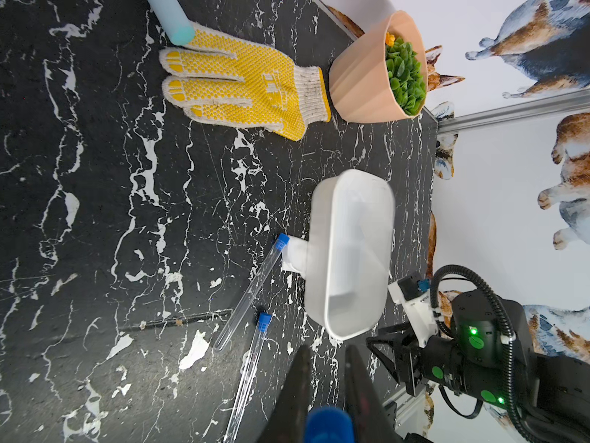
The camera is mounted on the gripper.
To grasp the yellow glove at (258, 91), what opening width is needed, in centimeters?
11.0 centimeters

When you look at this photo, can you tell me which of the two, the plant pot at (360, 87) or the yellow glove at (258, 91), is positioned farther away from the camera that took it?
The plant pot

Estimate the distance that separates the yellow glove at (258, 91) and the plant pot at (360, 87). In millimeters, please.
148 millimeters

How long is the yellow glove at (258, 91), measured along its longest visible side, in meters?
0.233 meters

